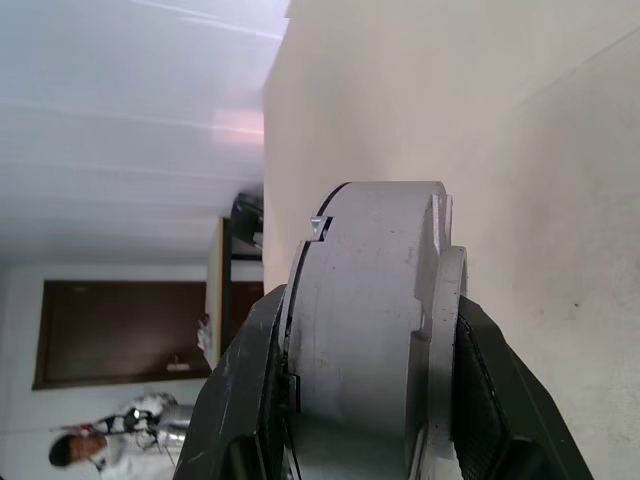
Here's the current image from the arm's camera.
Find the depth of the spot at x=545, y=171. I need it in centimetres. A rough figure will do. -> about 18 cm
the depth at the spot at x=310, y=287? I need it in centimetres. A rough figure will do. -> about 8 cm
Looking at this photo, what's the depth of the spot at x=611, y=182? I need it in centimetres. A rough figure will do. -> about 15 cm
Depth to the spot at x=298, y=424, please. I need it in centimetres. A rough figure will do. -> about 7 cm
What's the spatial distance between the housing at x=370, y=320 and the spot at x=292, y=436? I need it in centimetres. A rough figure will do. -> about 3 cm
What is the depth value of the housing at x=370, y=320? I need it in centimetres. A rough figure will do. -> about 7 cm
What's the camera's distance to the spot at x=573, y=270? I need it in centimetres. A rough figure will do. -> about 16 cm
